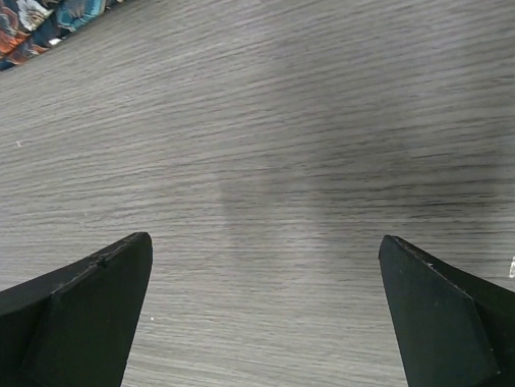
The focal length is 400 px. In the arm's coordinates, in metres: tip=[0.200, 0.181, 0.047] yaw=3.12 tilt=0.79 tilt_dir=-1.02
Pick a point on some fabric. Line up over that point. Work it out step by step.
Fabric: at (19, 2)
Where the gripper would land: (301, 222)
Gap right in the image ~ -0.139 m
Gap up in the image ~ 0.099 m
Image right, in the arm's axes = (cos(yaw), sin(yaw)) = (cos(3.12), sin(3.12)) = (-1.000, 0.022)
Image up, in the arm's axes = (-sin(yaw), cos(yaw)) = (-0.022, -1.000)
Move = gap right * image right + gap up * image up = -0.139 * (-1.000, 0.022) + 0.099 * (-0.022, -1.000) = (0.137, -0.102) m
Goal = tip + move = (0.200, 0.181) + (0.137, -0.102) = (0.337, 0.079) m
Length of the move = sqrt(0.137**2 + (-0.102)**2) = 0.171 m
Lined up before the move (within 0.02 m)? 0.171 >= 0.02, so no
